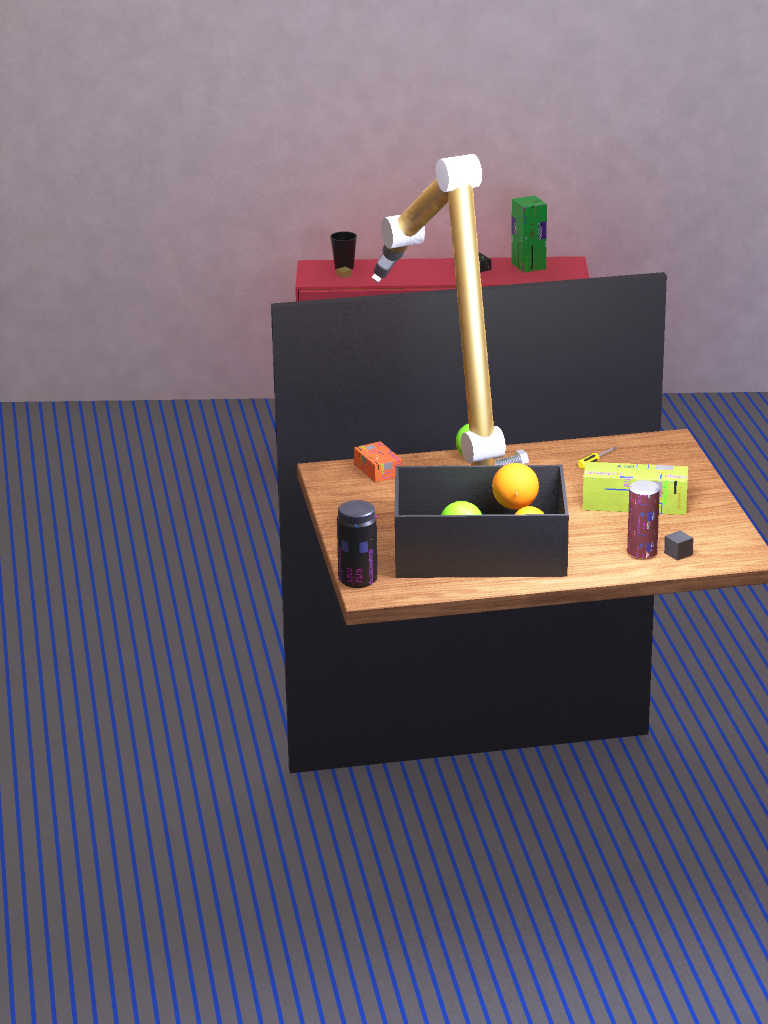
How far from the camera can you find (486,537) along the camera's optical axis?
423.9 centimetres

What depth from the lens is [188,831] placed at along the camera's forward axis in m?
5.076

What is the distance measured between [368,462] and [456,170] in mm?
620

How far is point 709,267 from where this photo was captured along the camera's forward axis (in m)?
6.830

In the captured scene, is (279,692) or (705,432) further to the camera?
(705,432)

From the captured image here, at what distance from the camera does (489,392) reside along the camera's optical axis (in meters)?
4.426

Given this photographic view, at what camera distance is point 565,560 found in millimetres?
4258

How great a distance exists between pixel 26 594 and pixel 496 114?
6.070ft

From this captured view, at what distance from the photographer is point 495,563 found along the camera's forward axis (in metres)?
4.262

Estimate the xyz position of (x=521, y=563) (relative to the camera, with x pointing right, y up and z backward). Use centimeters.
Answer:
(23.9, -9.0, -426.1)

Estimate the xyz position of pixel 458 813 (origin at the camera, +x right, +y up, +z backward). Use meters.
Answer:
(0.156, -0.630, -5.120)

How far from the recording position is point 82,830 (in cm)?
508.5

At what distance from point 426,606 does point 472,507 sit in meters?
0.213

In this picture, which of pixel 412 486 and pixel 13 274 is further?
pixel 13 274

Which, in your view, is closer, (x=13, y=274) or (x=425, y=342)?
(x=425, y=342)

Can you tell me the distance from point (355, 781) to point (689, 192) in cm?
227.1

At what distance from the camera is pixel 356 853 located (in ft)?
16.393
